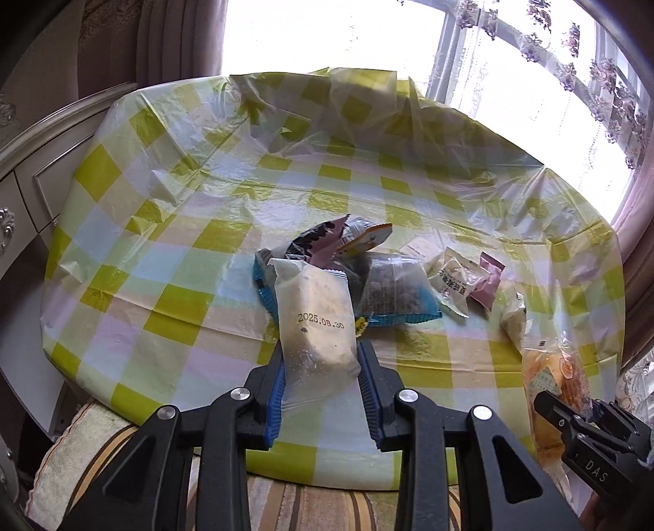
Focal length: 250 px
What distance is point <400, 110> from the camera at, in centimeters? Maybe 43.2 cm.
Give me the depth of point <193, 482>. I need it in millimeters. The camera is 81 mm from point <193, 482>.
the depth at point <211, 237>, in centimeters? It's about 26.9 cm away.
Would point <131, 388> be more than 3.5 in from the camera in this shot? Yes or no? Yes.
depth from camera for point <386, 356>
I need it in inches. Roughly 7.9 in.
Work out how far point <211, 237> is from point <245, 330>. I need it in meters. Straight line: 0.131 m.
